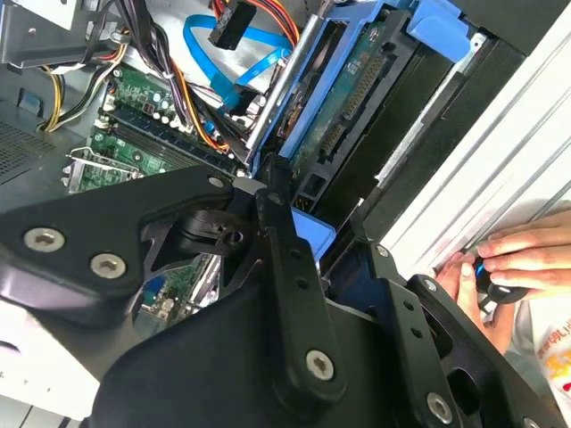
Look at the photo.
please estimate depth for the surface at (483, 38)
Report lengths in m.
Approximately 0.18 m
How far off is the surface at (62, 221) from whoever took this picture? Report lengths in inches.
Approximately 3 in
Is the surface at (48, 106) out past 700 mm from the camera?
No
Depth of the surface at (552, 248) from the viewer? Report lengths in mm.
Approximately 359 mm
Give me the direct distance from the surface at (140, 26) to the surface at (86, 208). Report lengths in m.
Approximately 0.21 m
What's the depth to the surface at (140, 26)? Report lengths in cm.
Approximately 24 cm
